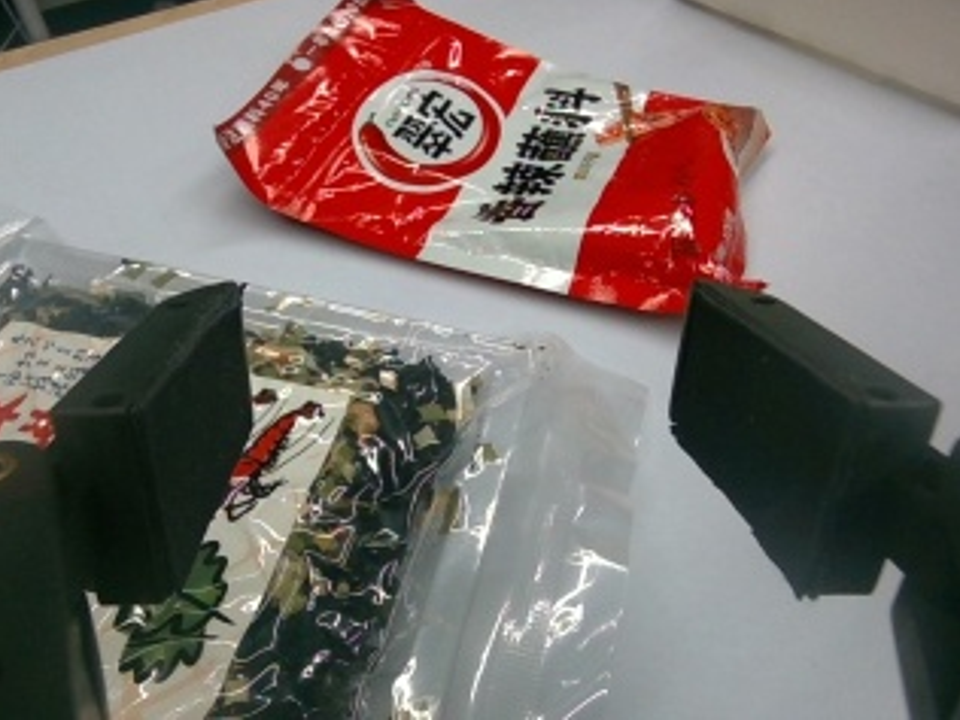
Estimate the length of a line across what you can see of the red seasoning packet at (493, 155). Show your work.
Physical size ≈ 20.7 cm
Opposite edges: (271, 81), (744, 239)
Size in pixels = sqrt((744 - 271)^2 + (239 - 81)^2) = 499 px
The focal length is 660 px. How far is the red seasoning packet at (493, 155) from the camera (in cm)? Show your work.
Depth = focal length * physical size / size in pixels = 660 * 20.7 / 499 = 27.4 cm
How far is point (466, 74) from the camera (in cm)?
32.1
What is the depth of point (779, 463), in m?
0.085
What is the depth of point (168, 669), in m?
0.141
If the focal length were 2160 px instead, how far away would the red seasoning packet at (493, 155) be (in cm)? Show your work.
Depth = focal length * physical size / size in pixels = 2160 * 20.7 / 499 = 89.6 cm
